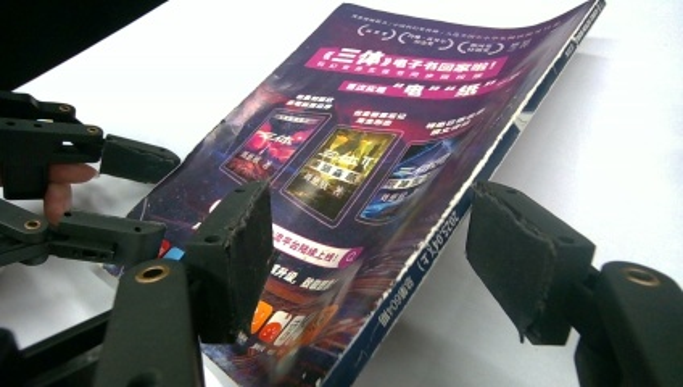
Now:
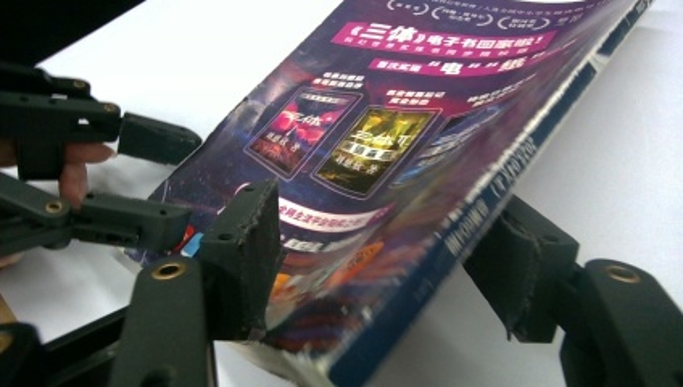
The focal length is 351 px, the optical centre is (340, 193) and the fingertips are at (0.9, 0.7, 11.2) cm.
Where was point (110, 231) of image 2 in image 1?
[86, 247]
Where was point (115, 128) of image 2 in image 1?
[97, 149]
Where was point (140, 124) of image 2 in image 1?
[122, 146]
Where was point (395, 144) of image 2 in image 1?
[359, 165]
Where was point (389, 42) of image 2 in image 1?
[358, 66]
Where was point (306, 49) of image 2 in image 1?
[281, 73]
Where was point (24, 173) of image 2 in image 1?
[10, 192]
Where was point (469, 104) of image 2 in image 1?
[428, 130]
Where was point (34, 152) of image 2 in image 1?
[19, 173]
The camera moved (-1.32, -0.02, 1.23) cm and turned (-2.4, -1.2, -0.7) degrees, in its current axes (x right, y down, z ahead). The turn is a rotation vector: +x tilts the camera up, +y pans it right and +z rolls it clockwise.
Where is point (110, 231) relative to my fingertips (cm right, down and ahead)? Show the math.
Match in image 1: (86, 247)
Lens distortion: small, but the parallax is too slight for a reliable depth
Depth ≈ 13.9 cm
Right of the camera = (x - centre x) × depth / focal length = (110 - 340) × 13.9 / 351 = -9.1 cm
Down from the camera = (y - centre y) × depth / focal length = (231 - 193) × 13.9 / 351 = 1.5 cm
From the fingertips = (right, down, depth) - fingertips = (-9.1, 1.5, 13.9) - (0.9, 0.7, 11.2) = (-10.0, 0.8, 2.7) cm
Between the fingers? no
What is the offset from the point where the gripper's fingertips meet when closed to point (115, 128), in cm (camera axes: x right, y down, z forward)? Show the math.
Match in image 1: (97, 149)
Lens distortion: small
Without the rotation = (97, 149) rotated by (2.4, 1.2, 0.7) degrees = (107, 132)
Disparity in x = 107 - 115 = -8 px, too small to triangulate
Depth ≈ 18.3 cm
Right of the camera ≈ -11.9 cm
Down from the camera ≈ -3.4 cm
From the fingertips = (right, down, depth) - fingertips = (-11.9, -3.4, 18.3) - (0.9, 0.7, 11.2) = (-12.8, -4.1, 7.1) cm
Between the fingers? no
